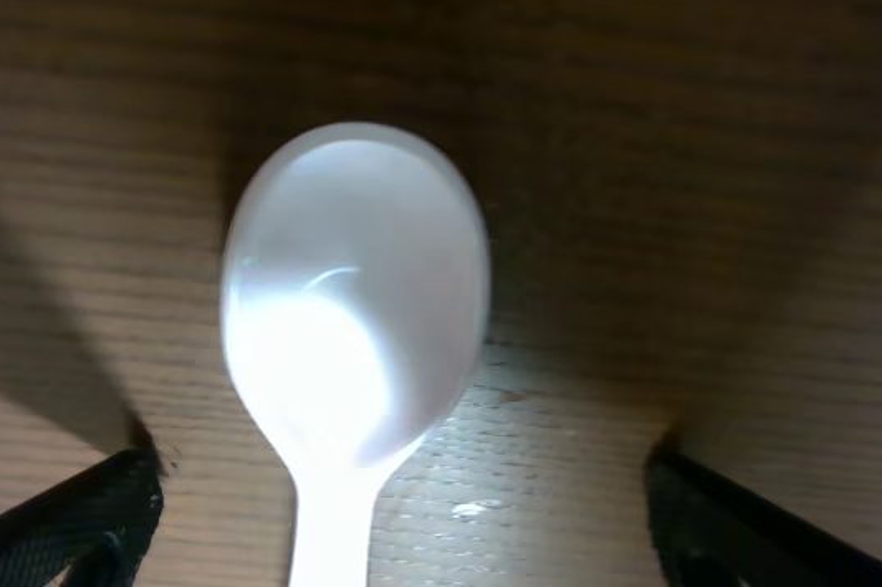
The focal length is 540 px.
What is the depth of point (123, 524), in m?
0.083
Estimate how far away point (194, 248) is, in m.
0.071
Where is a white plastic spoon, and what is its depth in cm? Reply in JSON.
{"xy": [354, 283], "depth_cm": 6.7}
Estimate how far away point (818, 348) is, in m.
0.079
